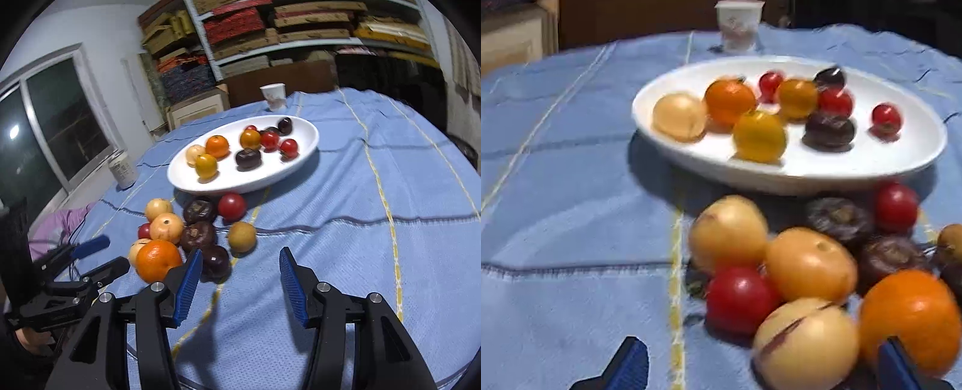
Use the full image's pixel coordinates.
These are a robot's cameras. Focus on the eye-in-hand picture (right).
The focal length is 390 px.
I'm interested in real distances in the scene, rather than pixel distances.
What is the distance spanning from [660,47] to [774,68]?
313 mm

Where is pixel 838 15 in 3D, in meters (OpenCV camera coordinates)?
(0.425, -0.697, 1.315)

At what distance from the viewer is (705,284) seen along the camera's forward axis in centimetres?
19.1

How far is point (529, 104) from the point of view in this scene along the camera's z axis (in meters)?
0.45

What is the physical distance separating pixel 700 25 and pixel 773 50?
85.5 cm

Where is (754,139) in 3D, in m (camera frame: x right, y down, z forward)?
(0.021, -0.037, 0.254)

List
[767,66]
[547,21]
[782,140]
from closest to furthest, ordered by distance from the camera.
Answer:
1. [782,140]
2. [767,66]
3. [547,21]

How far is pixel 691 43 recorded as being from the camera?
0.66 metres

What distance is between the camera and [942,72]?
0.55 meters

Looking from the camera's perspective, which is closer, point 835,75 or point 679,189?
point 679,189

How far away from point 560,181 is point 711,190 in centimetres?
12.0

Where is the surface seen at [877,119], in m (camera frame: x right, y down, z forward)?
(0.131, -0.068, 0.307)

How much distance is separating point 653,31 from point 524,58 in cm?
48.7

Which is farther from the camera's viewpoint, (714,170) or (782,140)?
(782,140)

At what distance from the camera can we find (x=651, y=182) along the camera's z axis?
275 millimetres

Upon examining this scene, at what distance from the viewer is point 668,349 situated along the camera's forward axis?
0.16 m

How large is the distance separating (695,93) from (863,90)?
173 mm

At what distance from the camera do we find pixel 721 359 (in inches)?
6.06

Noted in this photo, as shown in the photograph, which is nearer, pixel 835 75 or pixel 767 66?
pixel 835 75

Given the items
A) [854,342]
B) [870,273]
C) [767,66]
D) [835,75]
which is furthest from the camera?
[767,66]

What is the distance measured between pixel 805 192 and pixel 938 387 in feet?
0.50

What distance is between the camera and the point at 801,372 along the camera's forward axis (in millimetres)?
123

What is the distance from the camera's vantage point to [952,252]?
18.0 cm
